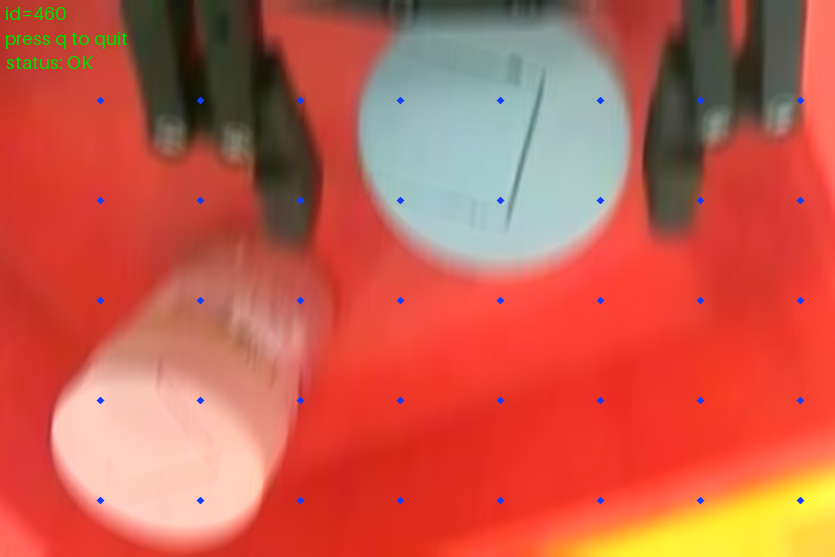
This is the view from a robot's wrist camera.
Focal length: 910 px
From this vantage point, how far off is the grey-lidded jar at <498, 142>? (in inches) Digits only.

6.2

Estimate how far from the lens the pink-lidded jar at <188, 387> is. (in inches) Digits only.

7.6

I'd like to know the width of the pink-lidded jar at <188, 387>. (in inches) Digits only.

1.9

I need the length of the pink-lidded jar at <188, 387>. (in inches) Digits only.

3.4

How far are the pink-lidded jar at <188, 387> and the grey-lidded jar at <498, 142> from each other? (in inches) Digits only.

3.4

